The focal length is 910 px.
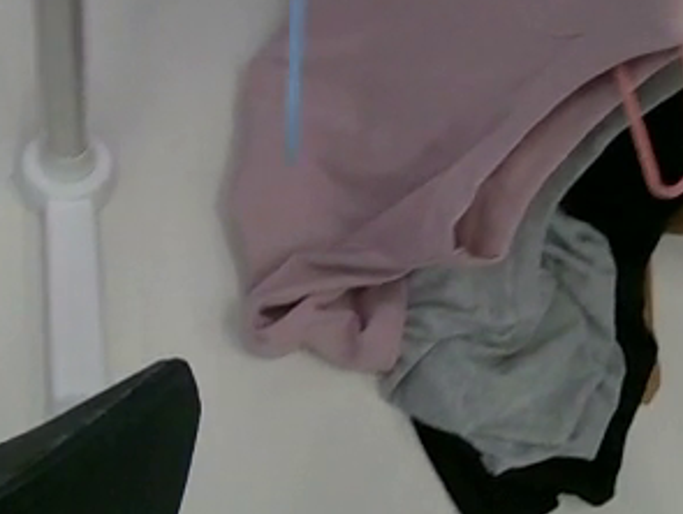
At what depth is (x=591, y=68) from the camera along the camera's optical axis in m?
0.398

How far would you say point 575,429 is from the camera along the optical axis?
0.591 metres

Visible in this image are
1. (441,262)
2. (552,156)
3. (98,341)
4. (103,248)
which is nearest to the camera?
(552,156)

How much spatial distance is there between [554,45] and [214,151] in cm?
32.1

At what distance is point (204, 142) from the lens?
0.688 m

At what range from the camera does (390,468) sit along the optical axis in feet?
1.943

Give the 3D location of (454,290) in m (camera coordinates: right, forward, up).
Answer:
(0.074, 0.581, -0.022)

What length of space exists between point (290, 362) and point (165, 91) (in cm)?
23.4

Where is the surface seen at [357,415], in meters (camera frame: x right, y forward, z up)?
(0.012, 0.606, -0.106)

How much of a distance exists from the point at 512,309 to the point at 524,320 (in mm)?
31

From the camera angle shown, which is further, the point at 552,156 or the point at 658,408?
the point at 658,408

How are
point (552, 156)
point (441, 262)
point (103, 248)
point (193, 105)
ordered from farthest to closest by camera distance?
1. point (193, 105)
2. point (103, 248)
3. point (441, 262)
4. point (552, 156)

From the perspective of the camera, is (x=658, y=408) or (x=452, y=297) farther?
(x=658, y=408)

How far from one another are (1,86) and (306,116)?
0.217 meters

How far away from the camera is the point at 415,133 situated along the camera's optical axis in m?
0.570

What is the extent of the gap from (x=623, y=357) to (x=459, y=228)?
214 mm

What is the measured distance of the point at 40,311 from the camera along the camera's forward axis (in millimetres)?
604

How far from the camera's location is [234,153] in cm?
68.9

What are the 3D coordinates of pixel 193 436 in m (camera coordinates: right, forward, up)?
(-0.024, 0.153, -0.030)

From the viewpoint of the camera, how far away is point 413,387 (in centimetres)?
59.5

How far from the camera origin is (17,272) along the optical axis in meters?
0.615

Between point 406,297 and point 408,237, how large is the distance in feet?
0.217

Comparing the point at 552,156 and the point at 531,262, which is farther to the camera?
the point at 531,262
